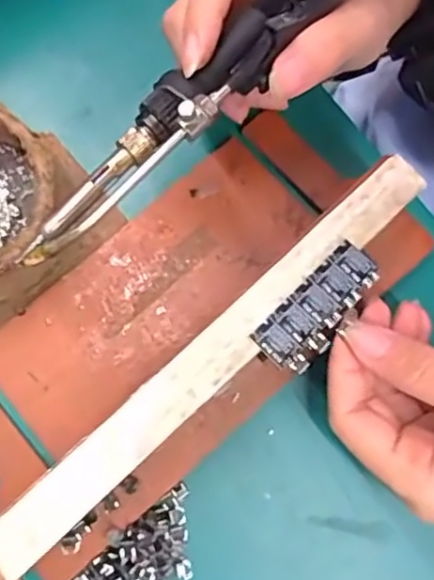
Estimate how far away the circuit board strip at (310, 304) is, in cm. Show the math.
Endpoints: (371, 258), (269, 359)
True span ≈ 5.5 cm
Apparent span = √((371 − 269)² + (359 − 258)²) = 144 px
Focal length ≈ 620 px
Distance from the camera = focal length × true span ÷ apparent span = 620 × 5.5 ÷ 144 = 23.7 cm
